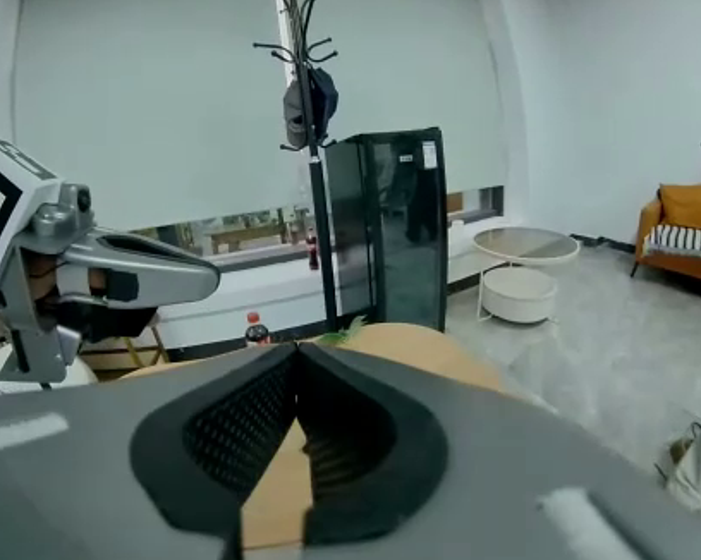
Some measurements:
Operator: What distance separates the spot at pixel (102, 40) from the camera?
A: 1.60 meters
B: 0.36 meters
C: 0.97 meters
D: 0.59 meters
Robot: D
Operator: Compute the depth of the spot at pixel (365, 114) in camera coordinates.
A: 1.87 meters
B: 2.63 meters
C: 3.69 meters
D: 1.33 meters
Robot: D
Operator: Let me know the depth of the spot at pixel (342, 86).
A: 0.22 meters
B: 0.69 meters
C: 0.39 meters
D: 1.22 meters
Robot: D
